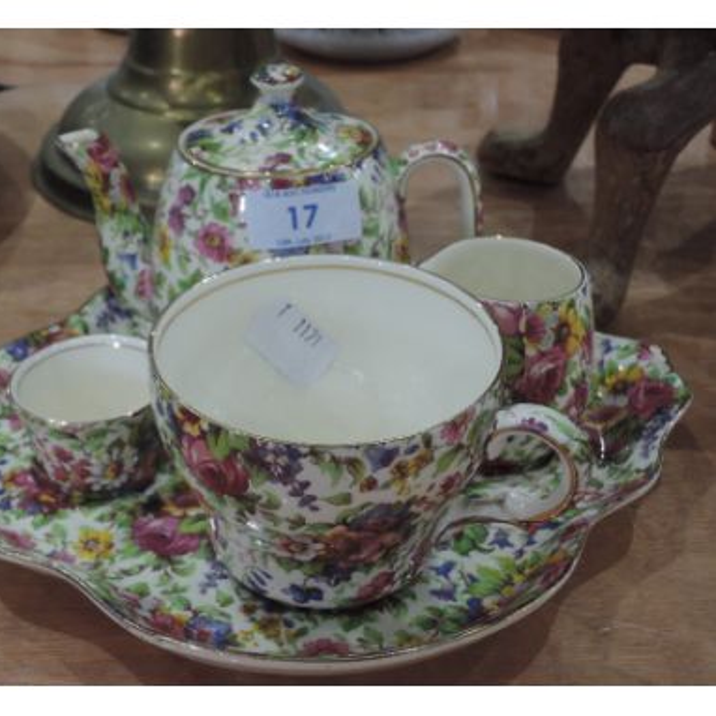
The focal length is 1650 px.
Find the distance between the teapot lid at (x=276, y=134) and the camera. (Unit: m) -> 0.540m
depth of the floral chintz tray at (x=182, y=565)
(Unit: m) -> 0.496m
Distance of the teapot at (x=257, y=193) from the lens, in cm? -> 52.9cm
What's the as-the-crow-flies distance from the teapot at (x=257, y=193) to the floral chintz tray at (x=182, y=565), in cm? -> 12.2cm
